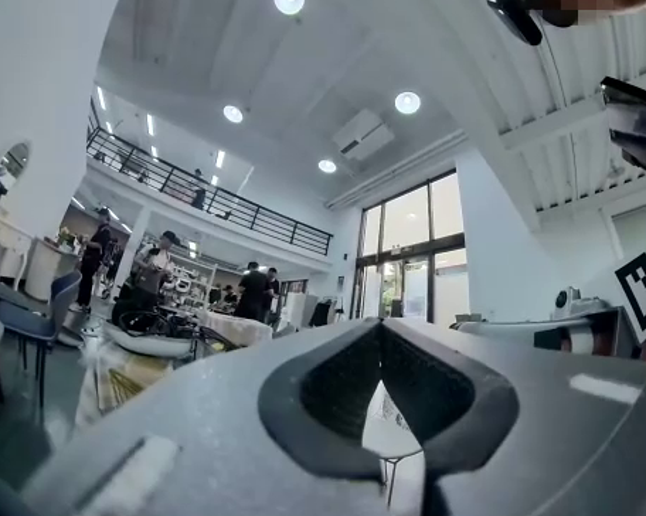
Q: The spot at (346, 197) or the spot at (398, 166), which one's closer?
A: the spot at (398, 166)
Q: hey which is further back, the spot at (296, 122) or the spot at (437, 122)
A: It would be the spot at (296, 122).
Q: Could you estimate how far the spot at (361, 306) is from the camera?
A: I'd say 17.9 feet.
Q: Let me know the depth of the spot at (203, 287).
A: I'd estimate 18.3 feet.
